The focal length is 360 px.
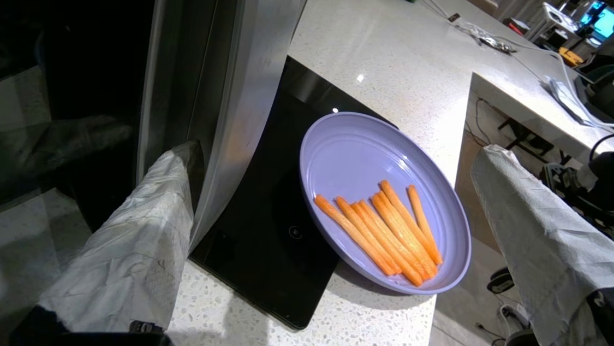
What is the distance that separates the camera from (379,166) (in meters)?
0.395

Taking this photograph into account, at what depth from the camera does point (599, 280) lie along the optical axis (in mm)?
75

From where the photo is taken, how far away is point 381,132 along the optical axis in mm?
416

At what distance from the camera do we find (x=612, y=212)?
609 millimetres

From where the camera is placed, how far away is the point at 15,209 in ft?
0.782

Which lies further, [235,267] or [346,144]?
[346,144]

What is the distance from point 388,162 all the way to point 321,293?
18.4 cm

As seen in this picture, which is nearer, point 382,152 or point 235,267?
point 235,267

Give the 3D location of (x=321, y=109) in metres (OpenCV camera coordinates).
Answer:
(0.018, -0.078, 0.437)

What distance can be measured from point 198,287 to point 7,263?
117 mm

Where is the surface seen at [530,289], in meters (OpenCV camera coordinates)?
(0.060, 0.031, 0.094)

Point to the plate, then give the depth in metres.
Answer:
(384, 199), 0.361 metres

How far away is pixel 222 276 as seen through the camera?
0.843ft

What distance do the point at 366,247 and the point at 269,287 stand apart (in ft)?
0.320

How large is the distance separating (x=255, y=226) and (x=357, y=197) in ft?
0.368

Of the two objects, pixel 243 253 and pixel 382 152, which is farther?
pixel 382 152

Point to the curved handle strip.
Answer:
(232,84)

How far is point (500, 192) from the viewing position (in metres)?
0.113

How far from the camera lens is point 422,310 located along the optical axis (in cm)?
31.0
